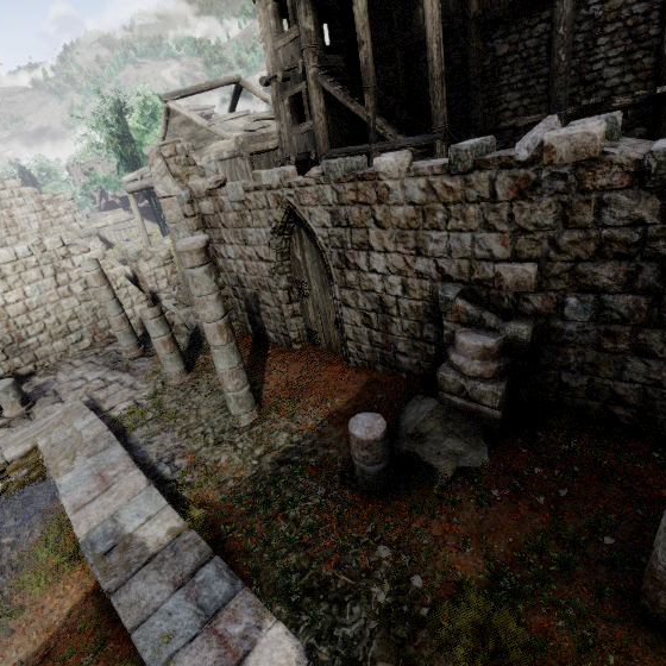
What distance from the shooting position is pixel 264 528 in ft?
18.3

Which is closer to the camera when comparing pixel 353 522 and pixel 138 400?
pixel 353 522

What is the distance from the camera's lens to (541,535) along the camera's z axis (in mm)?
4468

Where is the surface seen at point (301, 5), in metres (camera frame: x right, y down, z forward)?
(-1.03, -10.56, 12.55)

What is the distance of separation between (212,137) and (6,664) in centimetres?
2049

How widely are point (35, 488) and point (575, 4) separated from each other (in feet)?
56.9

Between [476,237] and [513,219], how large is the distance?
58 cm

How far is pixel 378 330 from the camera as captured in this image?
7849mm

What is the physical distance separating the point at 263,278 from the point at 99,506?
6.03 metres

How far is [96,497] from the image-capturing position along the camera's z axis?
6.51 meters

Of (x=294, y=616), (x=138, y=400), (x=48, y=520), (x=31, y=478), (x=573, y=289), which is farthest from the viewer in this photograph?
(x=138, y=400)

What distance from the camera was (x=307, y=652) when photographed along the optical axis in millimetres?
4037

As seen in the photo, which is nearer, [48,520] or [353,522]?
[353,522]

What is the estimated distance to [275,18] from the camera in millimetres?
13625

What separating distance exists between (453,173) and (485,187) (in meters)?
0.51

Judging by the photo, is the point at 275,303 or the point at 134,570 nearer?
the point at 134,570

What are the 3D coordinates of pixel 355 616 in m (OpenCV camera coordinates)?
(0.25, 3.22, 4.24)

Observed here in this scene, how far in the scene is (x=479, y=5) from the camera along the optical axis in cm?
1138

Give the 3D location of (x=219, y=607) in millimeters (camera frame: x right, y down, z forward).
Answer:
(-1403, 3385, 4591)

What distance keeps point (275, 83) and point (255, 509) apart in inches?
598

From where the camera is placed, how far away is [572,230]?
15.9 ft

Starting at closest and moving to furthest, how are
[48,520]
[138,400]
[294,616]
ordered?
[294,616], [48,520], [138,400]

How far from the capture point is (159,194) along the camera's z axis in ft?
34.0
